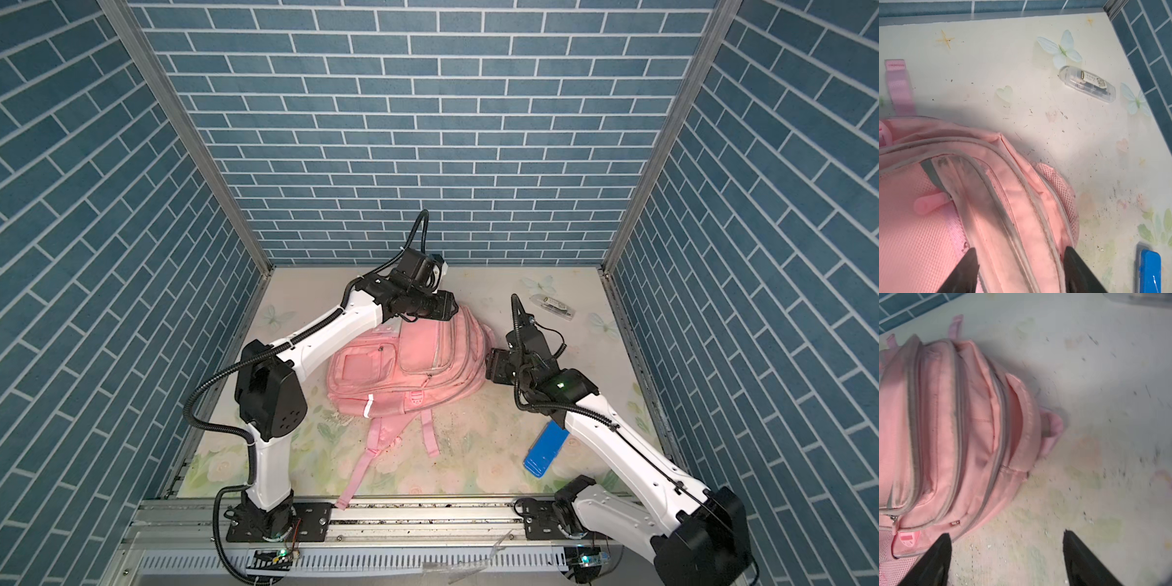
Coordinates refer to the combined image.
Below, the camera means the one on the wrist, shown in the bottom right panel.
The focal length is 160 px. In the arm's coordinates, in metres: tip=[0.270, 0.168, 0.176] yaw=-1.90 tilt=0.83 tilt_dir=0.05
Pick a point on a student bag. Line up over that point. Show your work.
Student bag: pixel (931, 435)
Spot straight below the gripper: (1044, 515)
Offset right in the picture ≈ -0.117 m
Offset up in the picture ≈ 0.094 m
Picture right, in the arm's axes = (cos(yaw), sin(yaw)) = (cos(-1.90), sin(-1.90)) = (-0.323, -0.946)
Picture up, in the arm's axes = (-sin(yaw), cos(yaw)) = (0.946, -0.323)
Move = offset right × picture right + offset up × picture up = -0.117 × (-0.323, -0.946) + 0.094 × (0.946, -0.323) = (0.127, 0.080) m
Goal = tip + move = (0.270, 0.168) + (0.127, 0.080) = (0.397, 0.248) m
Distance to move = √(0.127² + 0.080²) = 0.150 m
Already lined up (within 0.02 m)? 0.150 ≥ 0.02, so no
